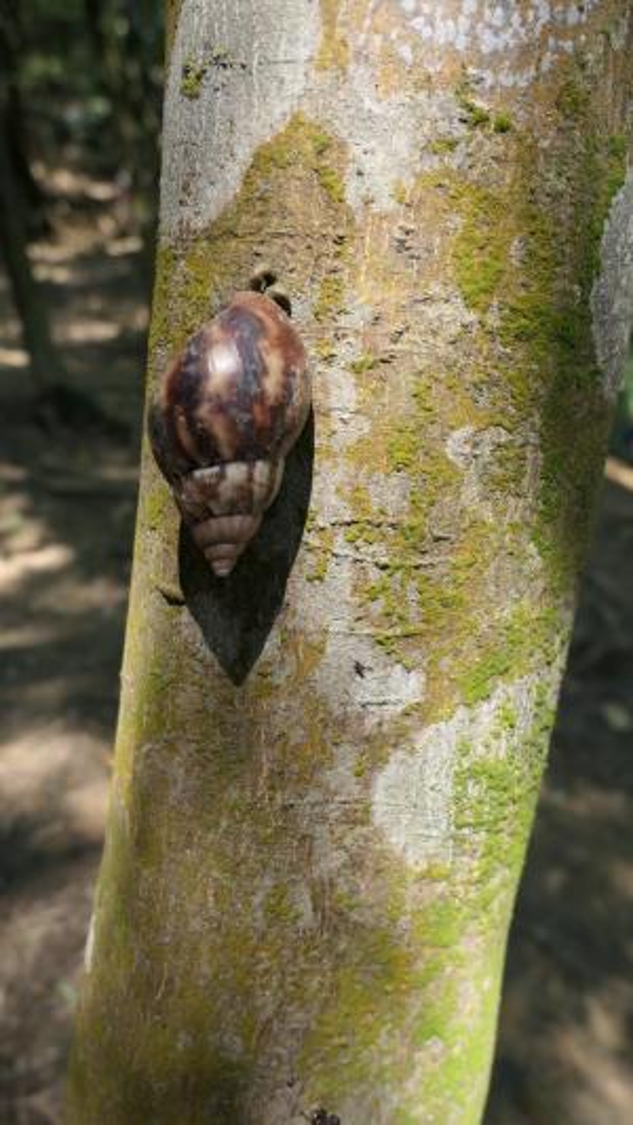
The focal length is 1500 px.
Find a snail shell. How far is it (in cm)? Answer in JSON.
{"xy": [231, 423], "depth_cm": 36.6}
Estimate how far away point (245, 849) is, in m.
0.412
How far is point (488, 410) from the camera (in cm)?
38.0
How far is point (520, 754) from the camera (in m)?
0.429
